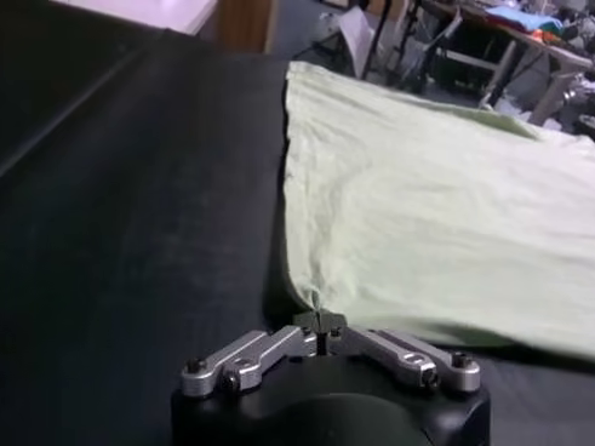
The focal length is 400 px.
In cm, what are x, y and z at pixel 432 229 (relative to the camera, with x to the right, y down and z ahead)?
(11.5, 0.6, 33.9)

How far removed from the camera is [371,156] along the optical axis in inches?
16.31

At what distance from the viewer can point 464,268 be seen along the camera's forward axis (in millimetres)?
306

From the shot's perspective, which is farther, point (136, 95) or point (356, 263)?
point (136, 95)

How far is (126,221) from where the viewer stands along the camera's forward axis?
0.844 ft

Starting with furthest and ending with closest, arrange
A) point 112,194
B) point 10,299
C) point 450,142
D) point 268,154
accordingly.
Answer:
point 450,142
point 268,154
point 112,194
point 10,299

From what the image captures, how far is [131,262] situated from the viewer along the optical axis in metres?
0.231

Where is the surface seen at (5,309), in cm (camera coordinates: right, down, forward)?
(-14.0, 4.1, 19.0)

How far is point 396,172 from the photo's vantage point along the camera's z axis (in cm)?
40.2

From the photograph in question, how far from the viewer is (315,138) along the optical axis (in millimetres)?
414

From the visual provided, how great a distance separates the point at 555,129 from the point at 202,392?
322.0 cm

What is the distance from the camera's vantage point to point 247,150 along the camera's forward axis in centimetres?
36.7

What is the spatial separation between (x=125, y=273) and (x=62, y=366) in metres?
0.060

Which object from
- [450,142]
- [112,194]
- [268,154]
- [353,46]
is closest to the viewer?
[112,194]

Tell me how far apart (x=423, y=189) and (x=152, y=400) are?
0.306 m

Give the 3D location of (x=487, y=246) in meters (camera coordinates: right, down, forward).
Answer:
(0.163, 0.020, 0.337)

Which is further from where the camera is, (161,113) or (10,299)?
(161,113)

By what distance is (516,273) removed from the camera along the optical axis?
31.7cm

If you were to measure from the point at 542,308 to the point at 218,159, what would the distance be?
28.0cm

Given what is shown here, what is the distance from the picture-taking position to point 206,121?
1.276 feet

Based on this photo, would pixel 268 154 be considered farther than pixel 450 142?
No

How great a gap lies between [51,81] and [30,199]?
0.185 m
